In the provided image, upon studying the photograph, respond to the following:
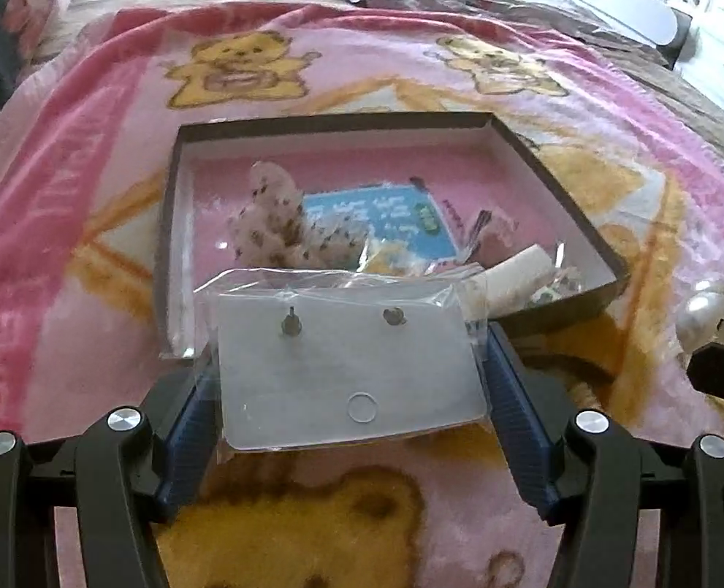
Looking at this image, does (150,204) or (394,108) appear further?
(394,108)

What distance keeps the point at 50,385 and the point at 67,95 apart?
38.1 cm

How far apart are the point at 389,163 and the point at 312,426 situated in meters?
0.329

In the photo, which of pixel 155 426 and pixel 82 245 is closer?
pixel 155 426

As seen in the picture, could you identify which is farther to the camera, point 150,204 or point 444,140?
point 444,140

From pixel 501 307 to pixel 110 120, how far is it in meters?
0.421

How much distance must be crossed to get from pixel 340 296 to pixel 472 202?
0.284m

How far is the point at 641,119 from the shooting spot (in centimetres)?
55.3

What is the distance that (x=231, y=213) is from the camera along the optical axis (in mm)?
328

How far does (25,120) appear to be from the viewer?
1.169 ft

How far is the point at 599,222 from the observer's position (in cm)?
37.9

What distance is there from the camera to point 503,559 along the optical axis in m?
0.190

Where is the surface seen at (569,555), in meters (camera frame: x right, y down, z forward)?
(0.030, 0.040, 0.054)

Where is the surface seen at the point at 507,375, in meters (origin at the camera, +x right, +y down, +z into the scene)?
(0.033, 0.019, 0.097)

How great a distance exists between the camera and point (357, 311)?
11.3 cm

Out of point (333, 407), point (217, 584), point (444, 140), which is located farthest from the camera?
point (444, 140)

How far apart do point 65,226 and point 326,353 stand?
31.0cm

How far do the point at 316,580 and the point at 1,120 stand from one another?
0.484 meters

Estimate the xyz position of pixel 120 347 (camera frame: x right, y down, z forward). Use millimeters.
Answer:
(-147, 37, 247)

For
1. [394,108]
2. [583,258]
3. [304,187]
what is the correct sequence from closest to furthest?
[583,258]
[304,187]
[394,108]

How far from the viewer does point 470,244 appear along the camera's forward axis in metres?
0.316

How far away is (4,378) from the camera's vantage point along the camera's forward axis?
21.6cm

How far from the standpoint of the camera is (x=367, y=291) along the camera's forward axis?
4.55 inches
